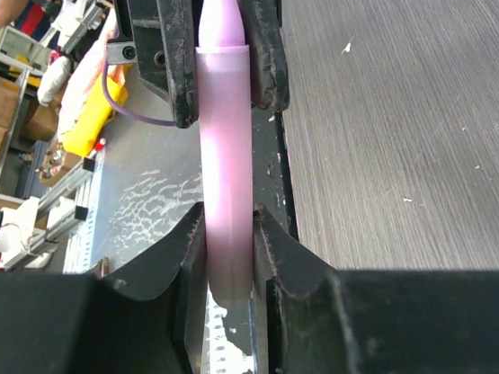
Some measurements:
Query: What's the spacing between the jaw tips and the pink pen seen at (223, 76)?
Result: Approx. 0.065 m
